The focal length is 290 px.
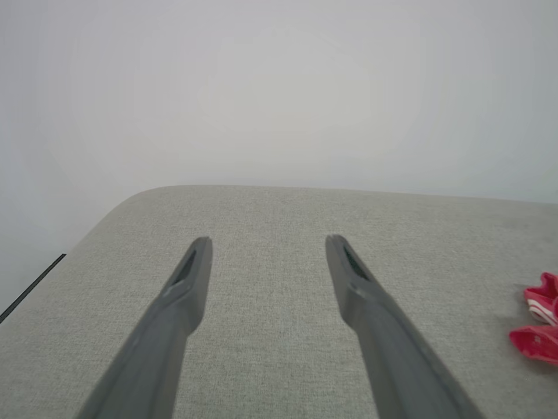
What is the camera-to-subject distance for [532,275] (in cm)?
29.4

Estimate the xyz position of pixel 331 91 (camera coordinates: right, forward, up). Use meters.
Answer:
(0.102, 0.558, 0.233)

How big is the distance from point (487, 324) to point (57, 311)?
1.278ft

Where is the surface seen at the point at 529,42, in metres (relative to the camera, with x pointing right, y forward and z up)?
(0.460, 0.503, 0.306)

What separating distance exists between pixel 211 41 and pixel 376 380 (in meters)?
0.587

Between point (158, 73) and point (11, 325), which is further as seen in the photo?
point (158, 73)

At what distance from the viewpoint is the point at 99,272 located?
308 mm

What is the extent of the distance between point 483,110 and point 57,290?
0.761 metres

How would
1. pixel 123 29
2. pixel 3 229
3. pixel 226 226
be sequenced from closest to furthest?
pixel 226 226 < pixel 123 29 < pixel 3 229

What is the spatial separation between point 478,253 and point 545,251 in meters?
0.086

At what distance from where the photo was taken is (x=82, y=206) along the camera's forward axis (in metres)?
0.727

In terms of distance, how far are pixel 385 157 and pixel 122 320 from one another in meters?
0.571

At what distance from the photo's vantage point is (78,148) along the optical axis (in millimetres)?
640

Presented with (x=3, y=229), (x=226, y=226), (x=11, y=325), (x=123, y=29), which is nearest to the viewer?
(x=11, y=325)

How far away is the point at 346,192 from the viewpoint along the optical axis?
0.458 meters

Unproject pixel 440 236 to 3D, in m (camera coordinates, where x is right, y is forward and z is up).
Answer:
(0.195, 0.350, -0.032)

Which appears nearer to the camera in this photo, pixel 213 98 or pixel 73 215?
pixel 213 98

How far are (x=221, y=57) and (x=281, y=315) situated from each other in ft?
1.585

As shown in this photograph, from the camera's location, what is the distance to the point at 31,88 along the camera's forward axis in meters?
0.570

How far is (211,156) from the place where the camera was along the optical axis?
0.637 m

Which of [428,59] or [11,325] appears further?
[428,59]

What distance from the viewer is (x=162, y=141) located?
624mm

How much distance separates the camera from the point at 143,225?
0.384 m
